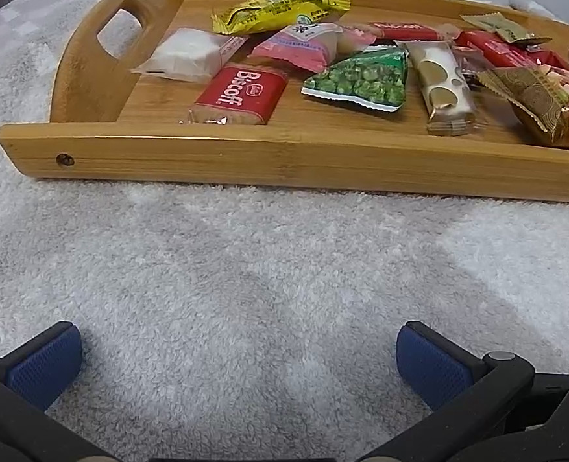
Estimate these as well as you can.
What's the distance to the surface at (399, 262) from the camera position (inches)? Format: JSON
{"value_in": 7.1}

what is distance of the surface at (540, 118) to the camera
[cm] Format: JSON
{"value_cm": 20.9}

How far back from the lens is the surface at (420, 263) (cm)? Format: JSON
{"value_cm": 18.1}

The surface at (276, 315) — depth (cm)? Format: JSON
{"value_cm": 16.2}

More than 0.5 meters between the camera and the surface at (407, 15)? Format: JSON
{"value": false}

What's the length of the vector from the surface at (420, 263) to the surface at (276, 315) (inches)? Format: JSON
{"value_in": 2.4}

